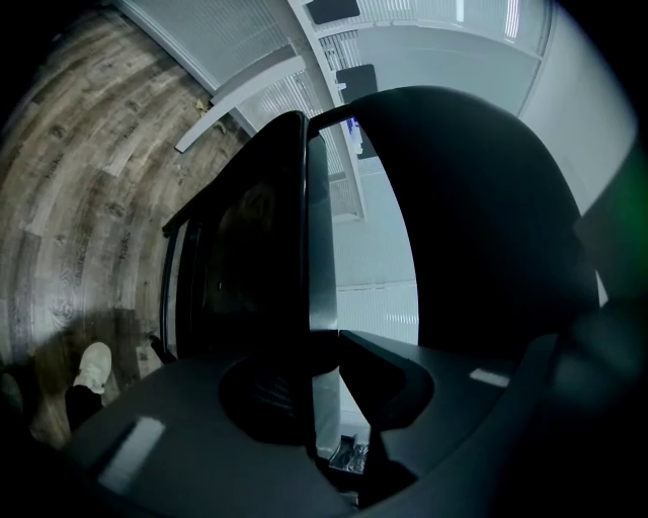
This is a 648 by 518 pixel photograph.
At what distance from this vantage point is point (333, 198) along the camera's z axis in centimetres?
153.4

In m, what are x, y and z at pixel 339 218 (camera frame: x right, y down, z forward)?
(0.167, -0.373, 1.378)

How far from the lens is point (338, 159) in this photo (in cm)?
126.8

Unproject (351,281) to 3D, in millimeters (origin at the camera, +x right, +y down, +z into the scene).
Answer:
(261, 204, 1297)

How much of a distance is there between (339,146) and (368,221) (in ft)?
2.80

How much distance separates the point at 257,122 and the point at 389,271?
1632mm

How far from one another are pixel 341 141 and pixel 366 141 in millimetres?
738

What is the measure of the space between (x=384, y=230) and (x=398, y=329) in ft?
2.80

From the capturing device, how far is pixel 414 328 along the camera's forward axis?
41.40 inches

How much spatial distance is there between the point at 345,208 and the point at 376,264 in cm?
58.8

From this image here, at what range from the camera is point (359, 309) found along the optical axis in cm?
122.8

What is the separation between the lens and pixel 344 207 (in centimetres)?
142.6

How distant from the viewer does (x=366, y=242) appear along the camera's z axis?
1.33m

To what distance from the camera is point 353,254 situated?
4.396 ft

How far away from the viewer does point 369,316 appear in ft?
3.91

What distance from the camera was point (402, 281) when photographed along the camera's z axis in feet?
3.81

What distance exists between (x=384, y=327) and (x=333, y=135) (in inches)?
52.04

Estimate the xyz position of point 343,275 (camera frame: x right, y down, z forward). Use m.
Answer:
(0.195, 0.154, 1.331)
